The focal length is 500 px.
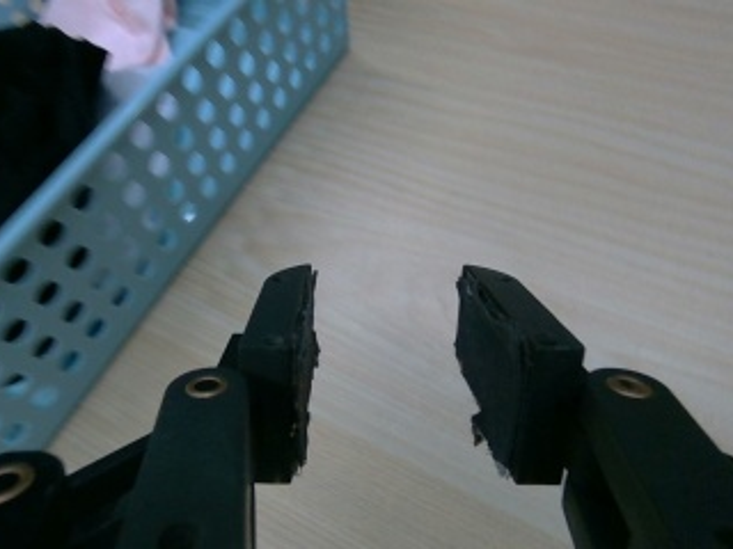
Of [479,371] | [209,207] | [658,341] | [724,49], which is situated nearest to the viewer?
[479,371]

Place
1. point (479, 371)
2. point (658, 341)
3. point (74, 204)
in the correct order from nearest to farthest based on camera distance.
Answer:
1. point (479, 371)
2. point (74, 204)
3. point (658, 341)

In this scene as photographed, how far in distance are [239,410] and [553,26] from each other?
29.4 cm

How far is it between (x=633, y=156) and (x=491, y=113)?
0.226 ft

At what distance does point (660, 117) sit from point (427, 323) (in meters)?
0.157

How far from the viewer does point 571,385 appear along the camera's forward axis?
0.074 m

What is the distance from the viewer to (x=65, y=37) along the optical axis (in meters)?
0.211

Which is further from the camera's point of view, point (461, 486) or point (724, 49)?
point (724, 49)

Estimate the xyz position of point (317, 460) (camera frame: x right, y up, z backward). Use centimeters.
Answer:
(-1.8, -6.8, -17.9)

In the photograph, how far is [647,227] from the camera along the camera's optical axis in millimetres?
216

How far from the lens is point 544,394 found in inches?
2.95

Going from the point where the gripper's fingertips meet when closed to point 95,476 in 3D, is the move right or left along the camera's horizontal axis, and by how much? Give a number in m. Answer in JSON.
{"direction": "left", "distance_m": 0.038}

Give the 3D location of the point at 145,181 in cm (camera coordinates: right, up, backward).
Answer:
(-8.1, 3.4, -17.8)

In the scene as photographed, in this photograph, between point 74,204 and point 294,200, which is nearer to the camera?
point 74,204

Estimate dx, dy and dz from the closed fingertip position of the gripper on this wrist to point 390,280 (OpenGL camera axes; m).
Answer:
(0.007, 0.006, -0.100)

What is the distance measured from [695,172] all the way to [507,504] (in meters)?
0.169

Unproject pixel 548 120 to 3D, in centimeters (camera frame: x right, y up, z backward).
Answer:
(8.9, 7.6, -24.9)

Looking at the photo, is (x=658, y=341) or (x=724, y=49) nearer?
(x=658, y=341)

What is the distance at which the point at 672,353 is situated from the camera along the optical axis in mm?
190

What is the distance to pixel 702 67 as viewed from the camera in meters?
0.259

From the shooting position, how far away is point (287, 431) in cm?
7.6

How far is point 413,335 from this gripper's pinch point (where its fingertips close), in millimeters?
90

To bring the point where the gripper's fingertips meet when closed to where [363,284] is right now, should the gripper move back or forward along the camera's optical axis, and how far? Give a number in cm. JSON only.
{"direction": "forward", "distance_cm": 10.0}

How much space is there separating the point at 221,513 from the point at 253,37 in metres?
0.197

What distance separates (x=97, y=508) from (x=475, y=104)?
246mm

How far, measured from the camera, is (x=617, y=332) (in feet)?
0.641

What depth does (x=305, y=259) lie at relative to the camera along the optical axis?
220 millimetres
